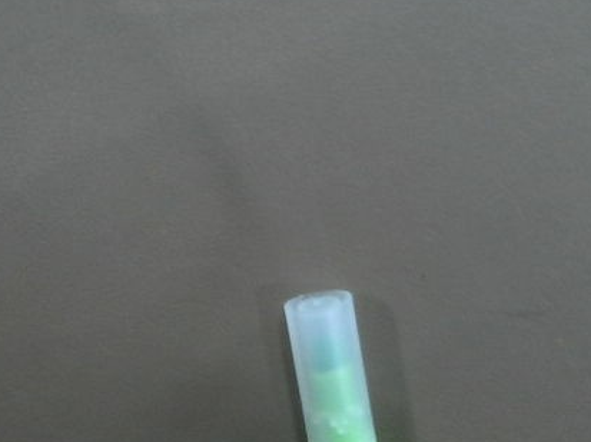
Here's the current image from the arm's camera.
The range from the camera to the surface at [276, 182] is 156 millimetres.
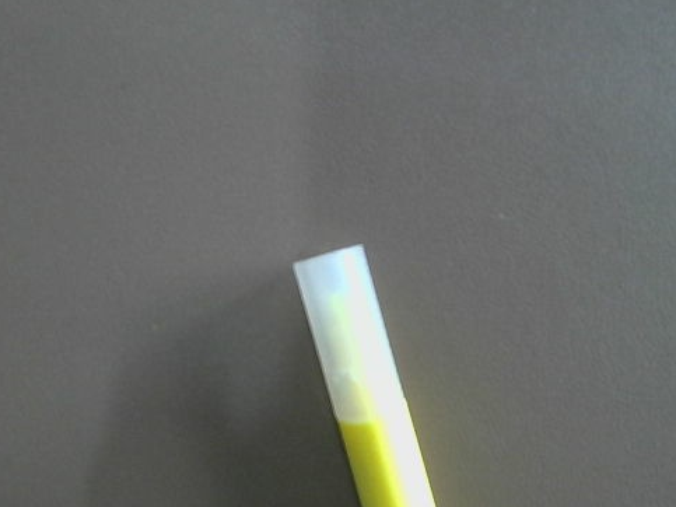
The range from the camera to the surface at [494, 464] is 146 millimetres.
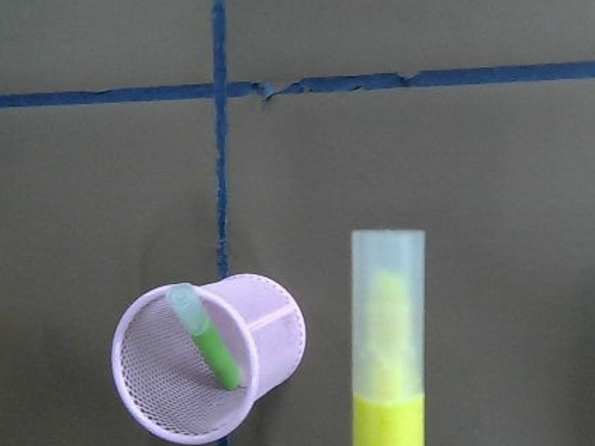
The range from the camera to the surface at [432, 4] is 412 millimetres.
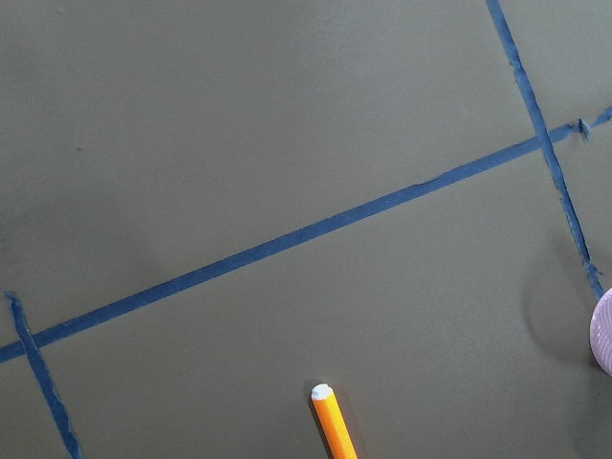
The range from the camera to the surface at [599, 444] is 350 millimetres.
